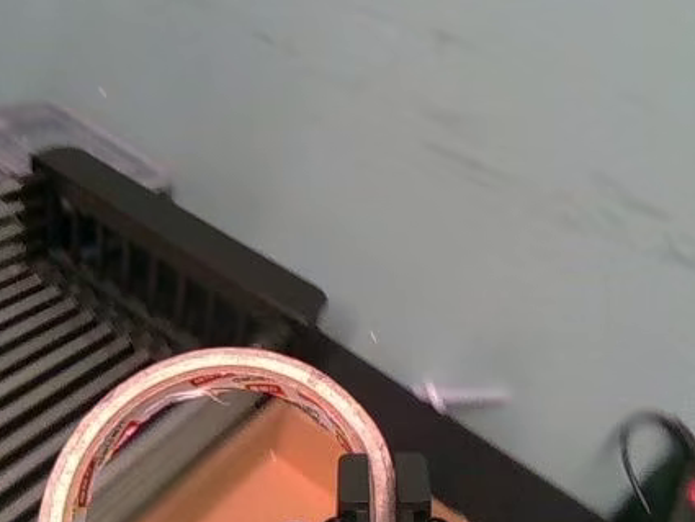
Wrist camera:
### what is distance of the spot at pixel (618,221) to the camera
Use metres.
0.33 metres

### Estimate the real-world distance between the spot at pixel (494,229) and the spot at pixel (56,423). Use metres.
0.26 metres

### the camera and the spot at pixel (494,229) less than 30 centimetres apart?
nope

